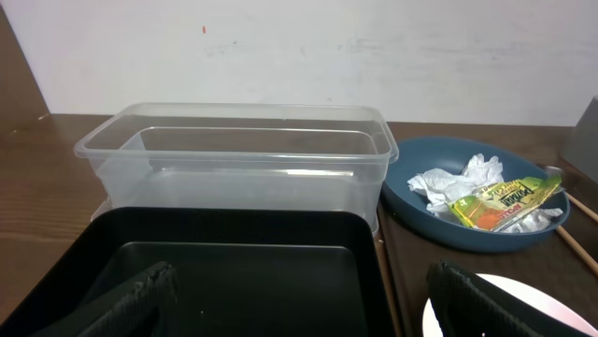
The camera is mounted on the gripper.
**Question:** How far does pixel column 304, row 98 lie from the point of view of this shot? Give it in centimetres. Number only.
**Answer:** 60.1

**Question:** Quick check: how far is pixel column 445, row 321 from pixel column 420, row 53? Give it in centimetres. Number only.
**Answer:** 55.8

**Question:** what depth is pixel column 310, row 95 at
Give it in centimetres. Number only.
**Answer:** 59.7

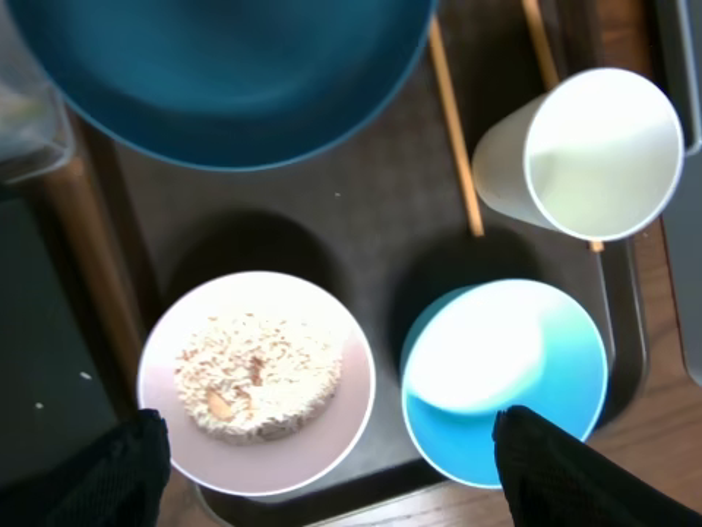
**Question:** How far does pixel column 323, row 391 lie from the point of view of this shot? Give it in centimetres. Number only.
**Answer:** 27.9

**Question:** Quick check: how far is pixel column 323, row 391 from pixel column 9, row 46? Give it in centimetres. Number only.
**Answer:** 23.5

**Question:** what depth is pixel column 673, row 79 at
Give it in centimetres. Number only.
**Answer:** 29.0

